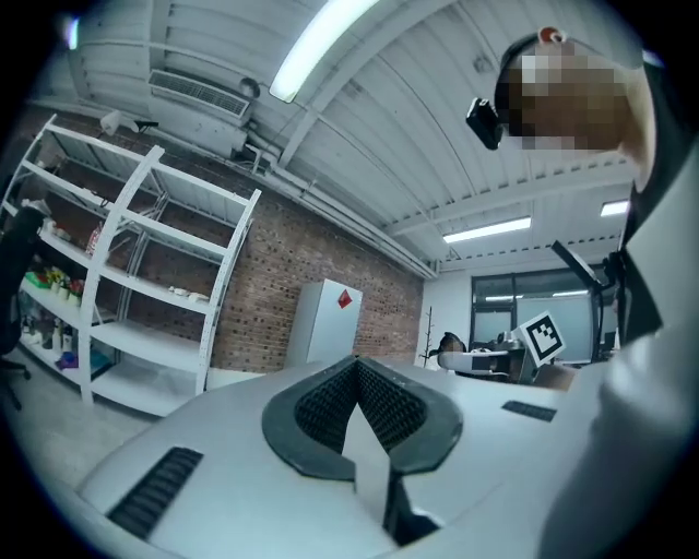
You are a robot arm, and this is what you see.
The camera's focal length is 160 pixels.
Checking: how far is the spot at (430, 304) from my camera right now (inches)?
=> 149.1 inches
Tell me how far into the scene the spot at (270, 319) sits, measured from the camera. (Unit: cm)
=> 176.6 centimeters
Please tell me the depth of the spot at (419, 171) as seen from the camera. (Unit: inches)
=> 65.2 inches
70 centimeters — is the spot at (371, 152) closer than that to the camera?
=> no
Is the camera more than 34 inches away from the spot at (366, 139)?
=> yes
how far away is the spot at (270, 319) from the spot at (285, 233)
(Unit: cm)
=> 107.4 centimeters
